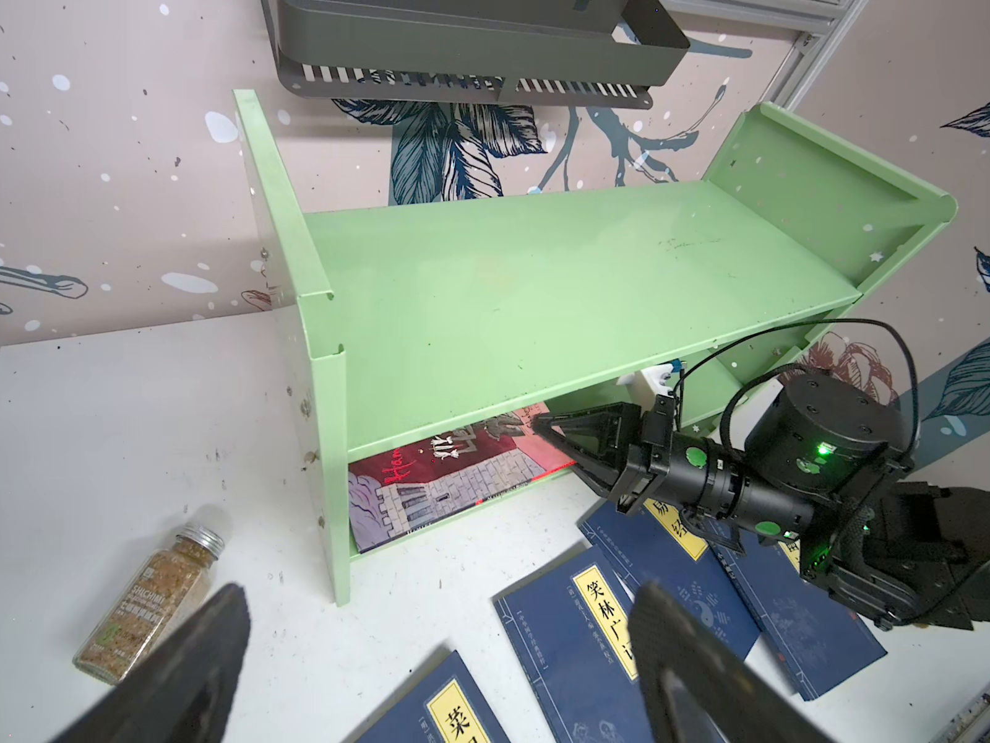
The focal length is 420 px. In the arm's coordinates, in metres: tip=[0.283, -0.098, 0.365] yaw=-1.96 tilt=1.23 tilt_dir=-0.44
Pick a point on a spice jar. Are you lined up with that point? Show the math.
Spice jar: pixel (146, 603)
Where the gripper would land if lowered straight down: (370, 737)
Offset right in the picture ≈ -0.190 m
Offset up in the picture ≈ 0.075 m
Picture right, in the arm's axes = (cos(yaw), sin(yaw)) = (cos(-1.96), sin(-1.96)) = (-0.379, -0.925)
Picture up, in the arm's axes = (-sin(yaw), cos(yaw)) = (0.925, -0.379)
Move = offset right * picture right + offset up * picture up = -0.190 * (-0.379, -0.925) + 0.075 * (0.925, -0.379) = (0.141, 0.147) m
New position = tip + move = (0.283, -0.098) + (0.141, 0.147) = (0.424, 0.049) m
Distance to move = sqrt(0.141^2 + 0.147^2) = 0.204 m
Lined up (within 0.02 m)? 0.204 >= 0.02, so no
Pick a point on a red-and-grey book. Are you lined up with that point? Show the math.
Red-and-grey book: pixel (443, 483)
Where the gripper would land if lowered straight down: (370, 737)
Offset right in the picture ≈ 0.042 m
Offset up in the picture ≈ 0.148 m
Picture right, in the arm's axes = (cos(yaw), sin(yaw)) = (cos(-1.96), sin(-1.96)) = (-0.379, -0.925)
Picture up, in the arm's axes = (-sin(yaw), cos(yaw)) = (0.925, -0.379)
Move = offset right * picture right + offset up * picture up = 0.042 * (-0.379, -0.925) + 0.148 * (0.925, -0.379) = (0.121, -0.095) m
New position = tip + move = (0.283, -0.098) + (0.121, -0.095) = (0.404, -0.193) m
Distance to move = sqrt(0.121^2 + (-0.095)^2) = 0.154 m
Lined up (within 0.02 m)? 0.154 >= 0.02, so no
